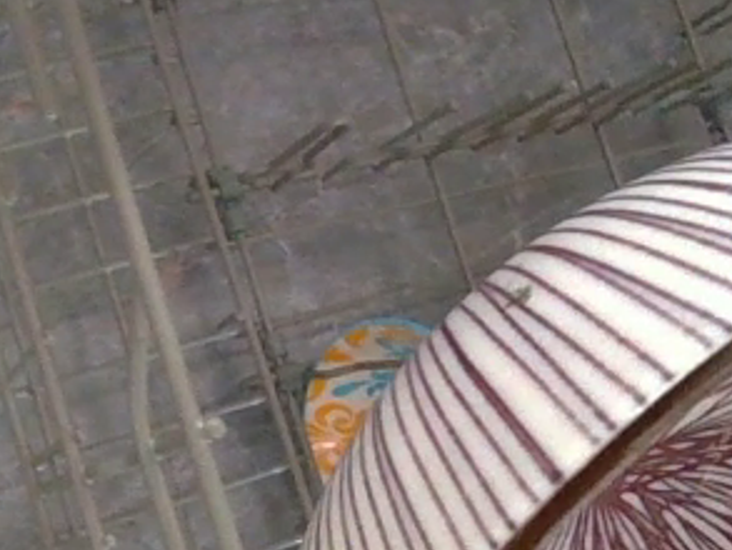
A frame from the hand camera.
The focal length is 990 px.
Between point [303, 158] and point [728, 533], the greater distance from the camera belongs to point [303, 158].
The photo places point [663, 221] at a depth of 7.5 centimetres.
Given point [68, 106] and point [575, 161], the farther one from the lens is point [575, 161].
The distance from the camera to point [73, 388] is 41.4 centimetres.
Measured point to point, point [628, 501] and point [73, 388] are 32.4 centimetres apart.
